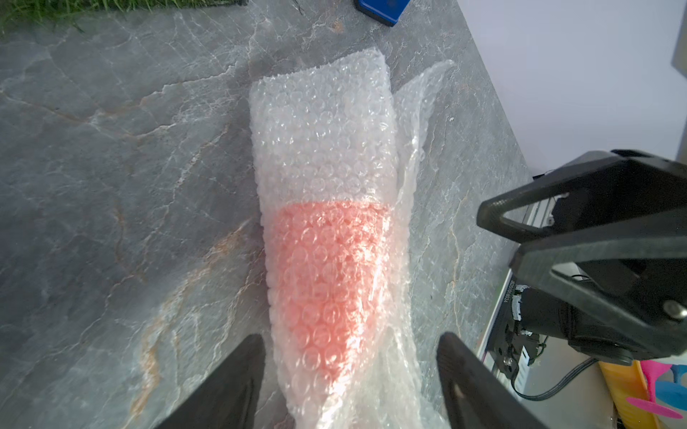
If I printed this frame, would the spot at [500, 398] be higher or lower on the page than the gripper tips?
Lower
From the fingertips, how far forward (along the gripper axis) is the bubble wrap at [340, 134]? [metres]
About 0.087 metres
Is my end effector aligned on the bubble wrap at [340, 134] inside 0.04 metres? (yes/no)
No
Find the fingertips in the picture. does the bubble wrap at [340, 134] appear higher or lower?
Higher
